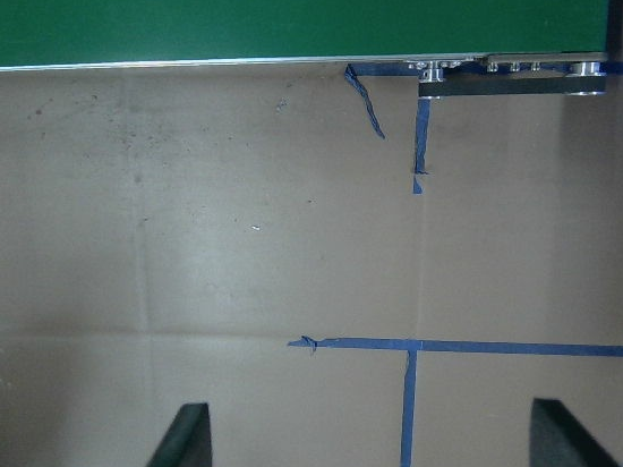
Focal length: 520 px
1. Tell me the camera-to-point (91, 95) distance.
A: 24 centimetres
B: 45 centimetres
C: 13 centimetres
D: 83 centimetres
B
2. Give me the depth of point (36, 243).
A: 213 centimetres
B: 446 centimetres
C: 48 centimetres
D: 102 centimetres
C
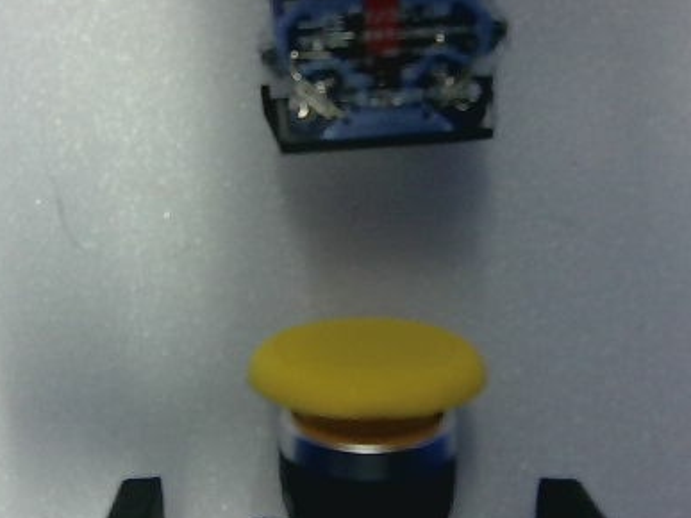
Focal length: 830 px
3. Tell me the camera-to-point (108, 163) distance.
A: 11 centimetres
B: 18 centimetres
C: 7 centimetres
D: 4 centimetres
B
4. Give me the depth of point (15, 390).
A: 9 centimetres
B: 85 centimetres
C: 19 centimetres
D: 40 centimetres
C
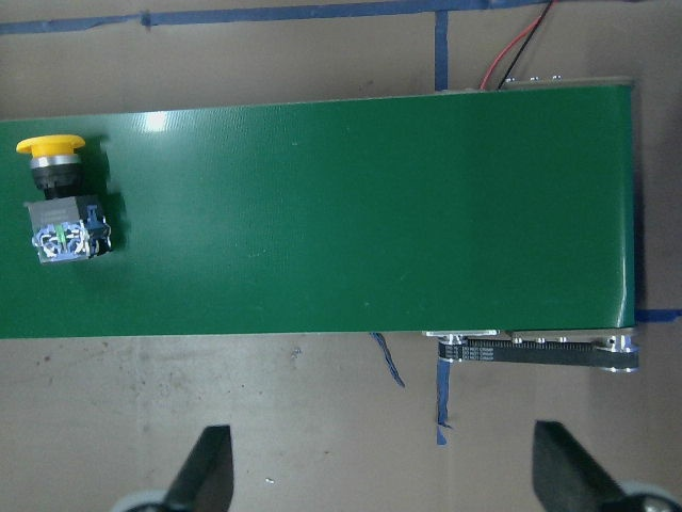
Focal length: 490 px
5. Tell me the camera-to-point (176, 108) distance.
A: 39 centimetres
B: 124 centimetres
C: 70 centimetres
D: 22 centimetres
A
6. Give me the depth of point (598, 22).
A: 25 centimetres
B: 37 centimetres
B
